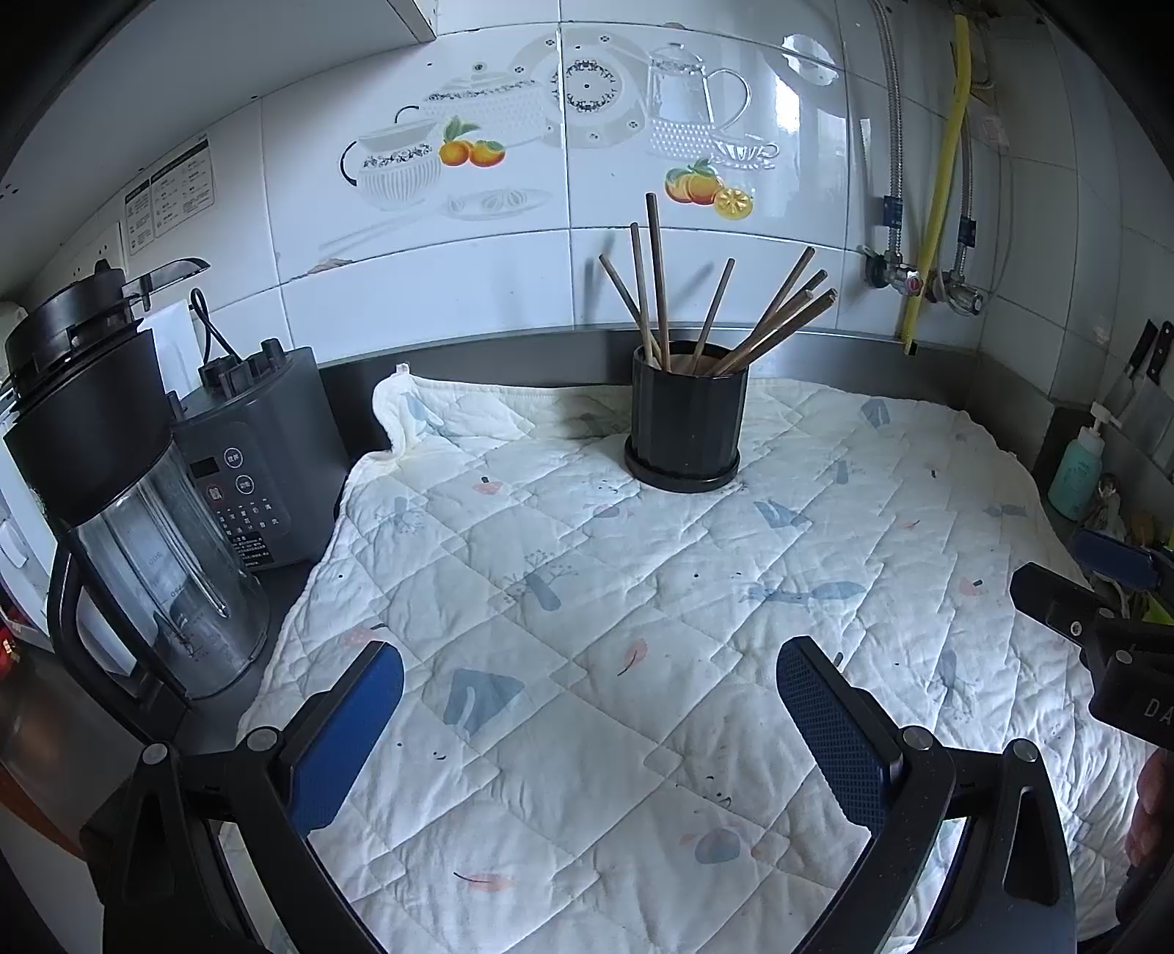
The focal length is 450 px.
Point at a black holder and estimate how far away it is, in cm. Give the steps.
Pixel: (687, 422)
Edge pixels: (632, 417), (740, 428)
Size in pixels = sqrt((740 - 632)^2 + (428 - 417)^2) = 109 px
Real size ≈ 9.8 cm
Distance = focal length * real size / size in pixels = 450 * 9.8 / 109 = 40.5 cm
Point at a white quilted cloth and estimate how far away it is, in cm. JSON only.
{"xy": [588, 770], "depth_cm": 20.9}
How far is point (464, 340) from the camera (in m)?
0.434
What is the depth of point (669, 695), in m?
0.244
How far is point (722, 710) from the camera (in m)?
0.233
